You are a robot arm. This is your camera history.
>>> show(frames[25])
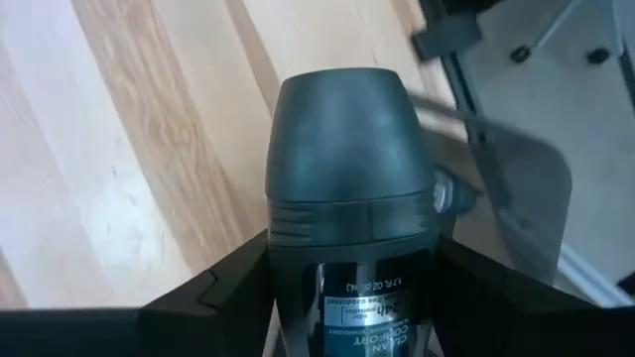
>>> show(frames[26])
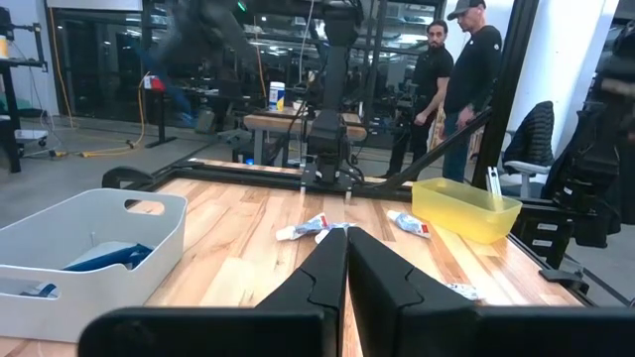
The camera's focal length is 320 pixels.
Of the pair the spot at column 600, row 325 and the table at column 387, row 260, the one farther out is the table at column 387, row 260.
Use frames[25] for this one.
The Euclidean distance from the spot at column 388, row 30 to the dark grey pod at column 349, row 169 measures 22 centimetres.
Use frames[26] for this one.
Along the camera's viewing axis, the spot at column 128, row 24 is 383 centimetres out.
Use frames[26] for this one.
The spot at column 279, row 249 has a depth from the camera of 50 centimetres.
